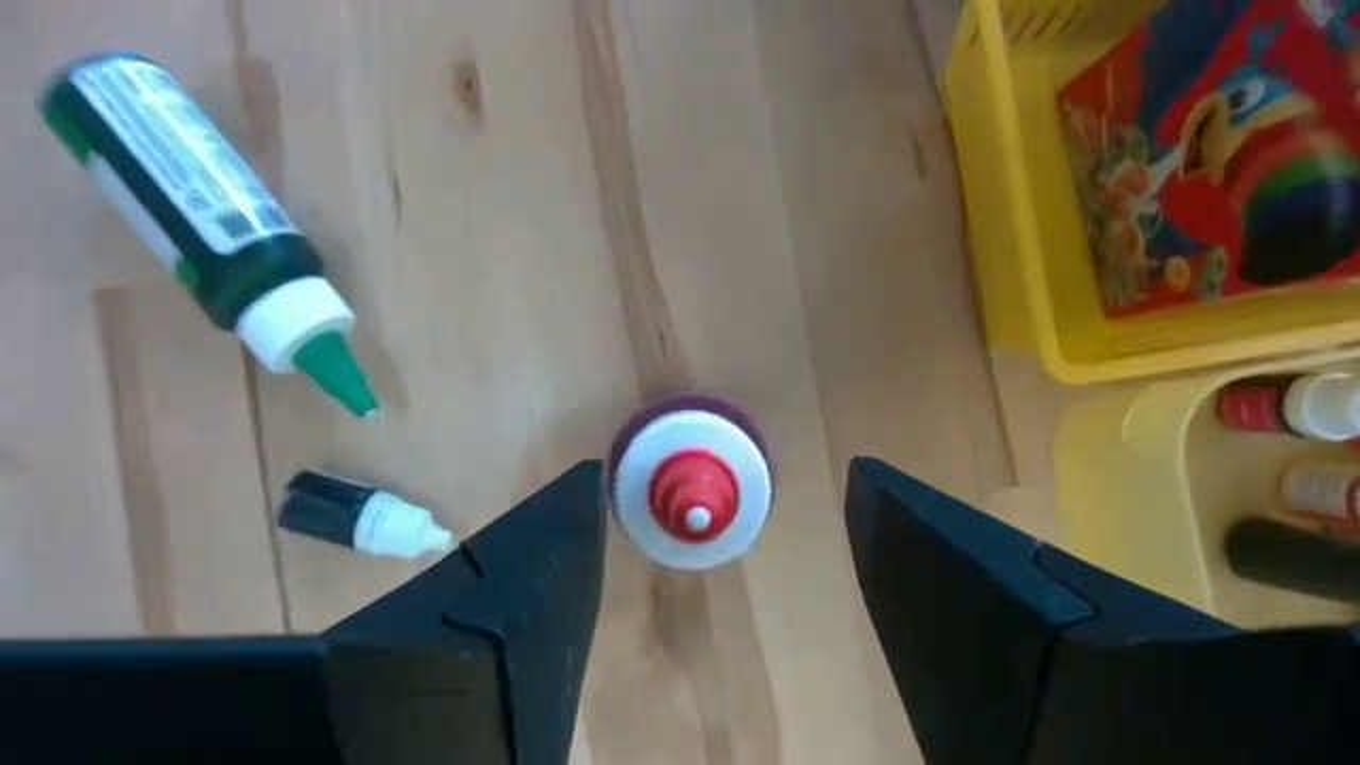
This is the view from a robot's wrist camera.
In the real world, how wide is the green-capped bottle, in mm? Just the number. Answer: 33
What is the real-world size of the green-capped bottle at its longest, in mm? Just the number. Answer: 120
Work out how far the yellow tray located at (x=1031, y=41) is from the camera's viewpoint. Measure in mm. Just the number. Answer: 207
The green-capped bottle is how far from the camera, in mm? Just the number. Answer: 182
